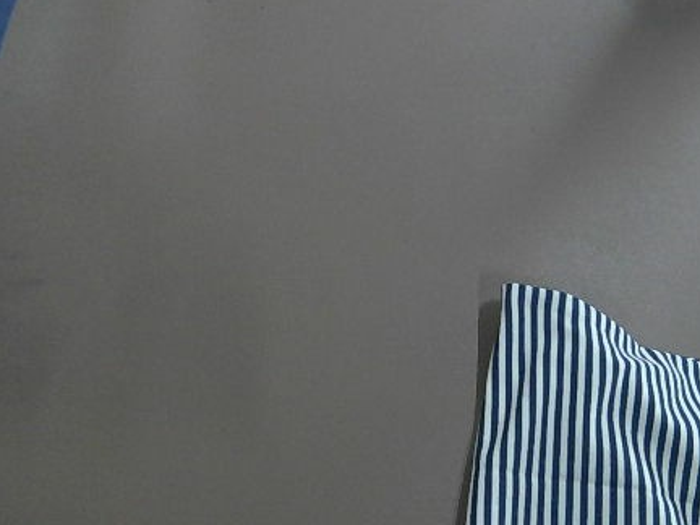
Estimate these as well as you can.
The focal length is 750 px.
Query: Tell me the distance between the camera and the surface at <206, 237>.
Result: Roughly 354 mm from the viewpoint.
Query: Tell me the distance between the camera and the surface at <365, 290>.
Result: Roughly 353 mm from the viewpoint.
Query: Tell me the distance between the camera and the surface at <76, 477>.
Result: Roughly 309 mm from the viewpoint.
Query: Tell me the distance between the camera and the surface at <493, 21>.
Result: Roughly 422 mm from the viewpoint.
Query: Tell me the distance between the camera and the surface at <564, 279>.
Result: Roughly 368 mm from the viewpoint.
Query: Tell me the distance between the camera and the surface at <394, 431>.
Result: Roughly 330 mm from the viewpoint.
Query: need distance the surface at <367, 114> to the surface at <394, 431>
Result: roughly 162 mm
